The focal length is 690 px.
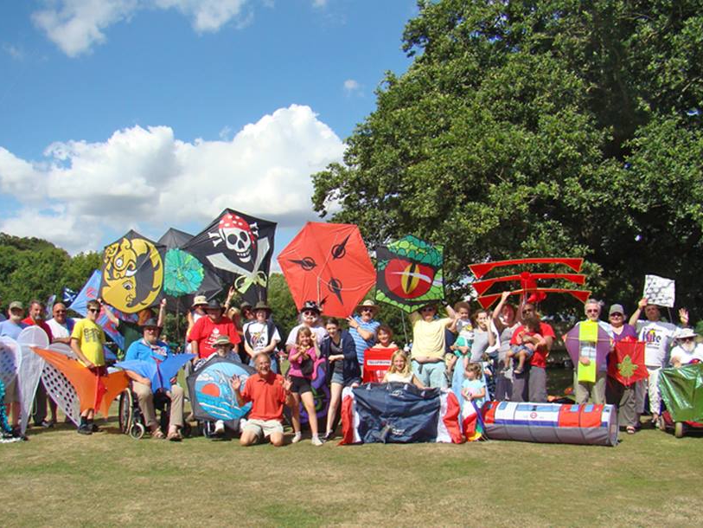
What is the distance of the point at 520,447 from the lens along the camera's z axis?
840cm

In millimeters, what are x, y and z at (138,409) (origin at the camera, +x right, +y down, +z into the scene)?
(-2835, 1942, 9139)

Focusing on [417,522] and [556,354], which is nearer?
[417,522]

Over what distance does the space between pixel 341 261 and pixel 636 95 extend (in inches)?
336

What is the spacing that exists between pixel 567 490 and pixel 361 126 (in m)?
15.1

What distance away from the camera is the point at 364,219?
19.3m

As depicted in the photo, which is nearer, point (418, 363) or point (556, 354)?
point (418, 363)

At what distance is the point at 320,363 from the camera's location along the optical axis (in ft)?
30.7

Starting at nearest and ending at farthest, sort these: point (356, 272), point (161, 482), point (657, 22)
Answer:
point (161, 482), point (356, 272), point (657, 22)

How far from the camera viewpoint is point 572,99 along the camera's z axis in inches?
637

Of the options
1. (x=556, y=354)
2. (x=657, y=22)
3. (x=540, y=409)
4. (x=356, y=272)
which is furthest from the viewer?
(x=556, y=354)

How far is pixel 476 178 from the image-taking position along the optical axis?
15308 mm

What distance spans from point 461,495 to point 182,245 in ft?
26.3

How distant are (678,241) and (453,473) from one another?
12.4 m

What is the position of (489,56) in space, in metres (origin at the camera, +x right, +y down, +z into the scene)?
(3.60, -5.38, 17.93)

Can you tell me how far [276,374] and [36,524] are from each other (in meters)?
4.39

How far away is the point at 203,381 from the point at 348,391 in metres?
1.90

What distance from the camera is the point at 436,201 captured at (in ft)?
50.5

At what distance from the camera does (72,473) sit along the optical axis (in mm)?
6963

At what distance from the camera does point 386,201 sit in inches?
733

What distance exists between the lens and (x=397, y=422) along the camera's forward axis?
8750mm

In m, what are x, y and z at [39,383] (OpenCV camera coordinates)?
(-4.42, 1.68, 9.68)
